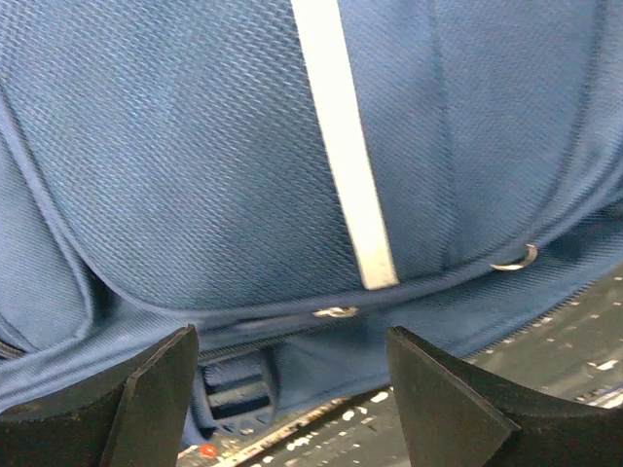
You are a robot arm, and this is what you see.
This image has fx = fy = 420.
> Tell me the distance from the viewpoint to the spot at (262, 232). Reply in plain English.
From the lens, the spot at (262, 232) is about 128 mm away.
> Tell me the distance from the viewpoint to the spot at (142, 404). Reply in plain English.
From the lens, the spot at (142, 404) is about 83 mm away.
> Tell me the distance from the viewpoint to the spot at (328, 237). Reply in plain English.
From the lens, the spot at (328, 237) is about 127 mm away.
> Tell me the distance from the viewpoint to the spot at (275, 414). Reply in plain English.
From the lens, the spot at (275, 414) is about 178 mm away.
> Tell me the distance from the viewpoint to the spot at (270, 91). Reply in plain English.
From the lens, the spot at (270, 91) is about 114 mm away.
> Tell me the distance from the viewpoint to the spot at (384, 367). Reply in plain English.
From the lens, the spot at (384, 367) is about 169 mm away.
